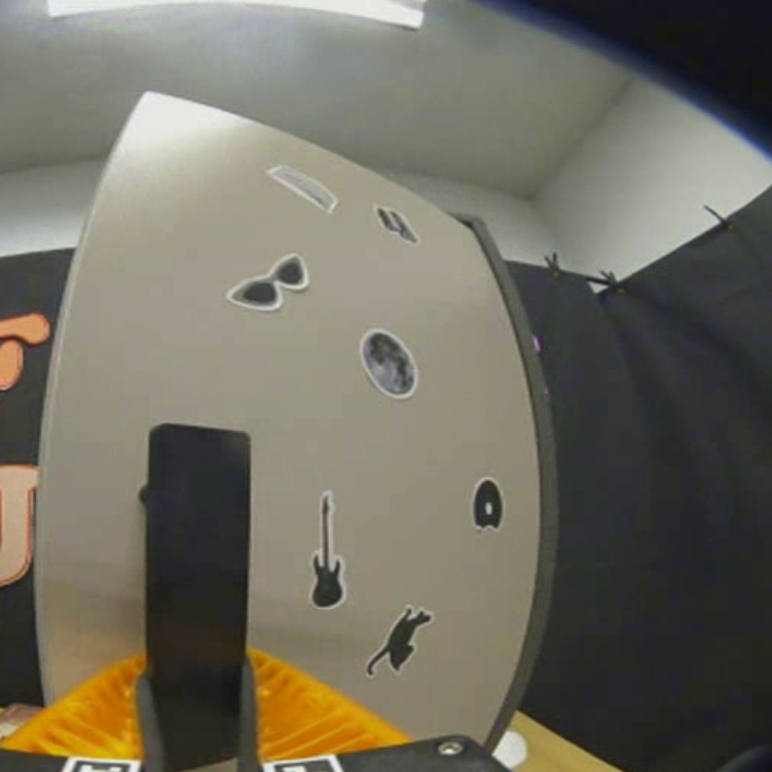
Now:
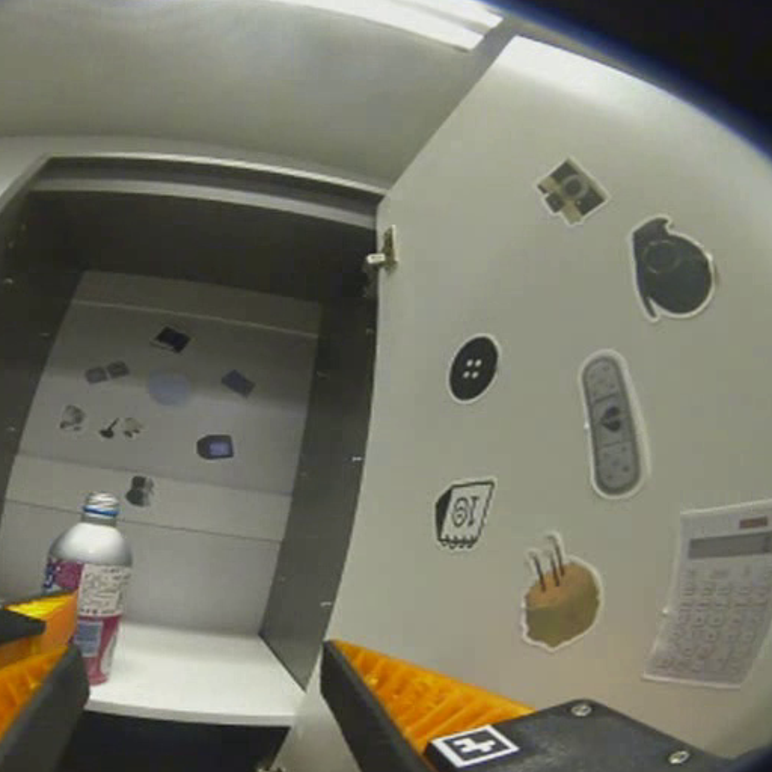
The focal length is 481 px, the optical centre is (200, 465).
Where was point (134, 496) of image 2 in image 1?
hidden
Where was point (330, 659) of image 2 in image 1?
moved
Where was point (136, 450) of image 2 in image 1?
hidden
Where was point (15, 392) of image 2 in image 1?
hidden
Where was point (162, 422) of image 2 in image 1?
hidden
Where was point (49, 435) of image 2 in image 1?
hidden
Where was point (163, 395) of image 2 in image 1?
hidden
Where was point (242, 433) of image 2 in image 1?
hidden
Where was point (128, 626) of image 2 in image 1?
hidden
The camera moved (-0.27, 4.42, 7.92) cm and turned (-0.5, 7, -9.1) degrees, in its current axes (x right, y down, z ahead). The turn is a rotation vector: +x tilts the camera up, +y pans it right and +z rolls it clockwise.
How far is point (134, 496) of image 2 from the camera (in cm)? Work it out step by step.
Same point in image 1: hidden, so can't triangulate
Depth by eye ≈ 62.0 cm
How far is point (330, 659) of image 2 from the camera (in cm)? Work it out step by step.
Same point in image 1: it moved, so can't triangulate
Depth by eye ≈ 13.8 cm
